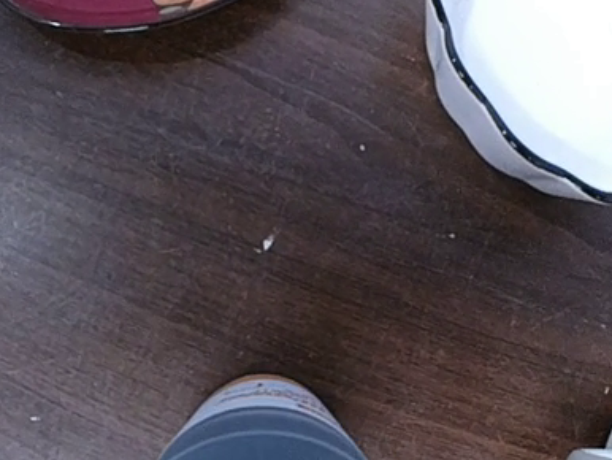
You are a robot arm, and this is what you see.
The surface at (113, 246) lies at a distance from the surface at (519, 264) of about 161 mm.
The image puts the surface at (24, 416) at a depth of 178 mm.
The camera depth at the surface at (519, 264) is 210 mm.
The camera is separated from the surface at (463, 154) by 216 mm.
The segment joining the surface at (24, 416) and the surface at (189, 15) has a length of 169 mm.
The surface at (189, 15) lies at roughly 196 mm from the camera.
